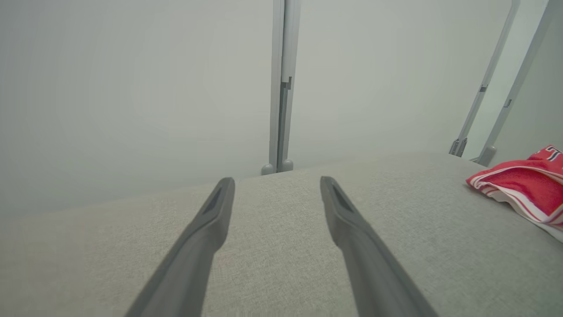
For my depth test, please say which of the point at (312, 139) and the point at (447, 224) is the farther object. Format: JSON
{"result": "point at (312, 139)"}
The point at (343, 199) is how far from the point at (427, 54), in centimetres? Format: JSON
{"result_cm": 86}
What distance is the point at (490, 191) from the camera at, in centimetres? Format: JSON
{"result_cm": 33}
